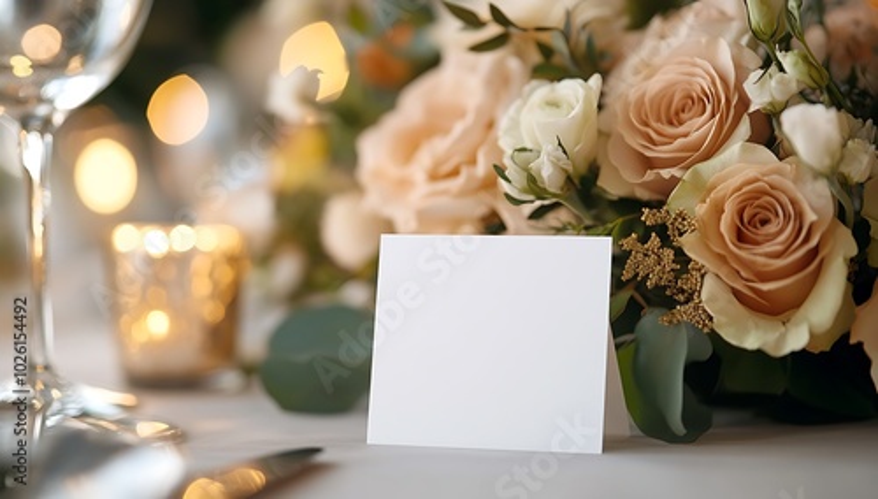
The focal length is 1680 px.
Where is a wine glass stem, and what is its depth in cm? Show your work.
Location: (39, 239)
Opposite edges: (35, 123), (41, 371)
Span in pixels = sqrt((41 - 35)^2 + (371 - 123)^2) = 248 px
Real span ≈ 9.7 cm
Depth = focal length * real span / span in pixels = 1680 * 9.7 / 248 = 65.7 cm
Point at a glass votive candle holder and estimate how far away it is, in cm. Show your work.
Location: (176, 301)
Opposite edges: (174, 225), (178, 385)
Span in pixels = sqrt((178 - 174)^2 + (385 - 225)^2) = 160 px
Real span ≈ 7.5 cm
Depth = focal length * real span / span in pixels = 1680 * 7.5 / 160 = 78.8 cm
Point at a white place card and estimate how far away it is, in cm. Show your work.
Location: (494, 343)
Opposite edges: (376, 332), (615, 357)
Span in pixels = sqrt((615 - 376)^2 + (357 - 332)^2) = 240 px
Real span ≈ 8.5 cm
Depth = focal length * real span / span in pixels = 1680 * 8.5 / 240 = 59.5 cm
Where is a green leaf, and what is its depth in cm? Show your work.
Location: (666, 380)
Opposite edges: (659, 310), (673, 441)
Span in pixels = sqrt((673 - 659)^2 + (441 - 310)^2) = 132 px
Real span ≈ 4.7 cm
Depth = focal length * real span / span in pixels = 1680 * 4.7 / 132 = 59.8 cm
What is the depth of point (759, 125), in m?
0.601
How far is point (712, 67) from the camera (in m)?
0.600
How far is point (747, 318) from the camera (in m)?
0.568
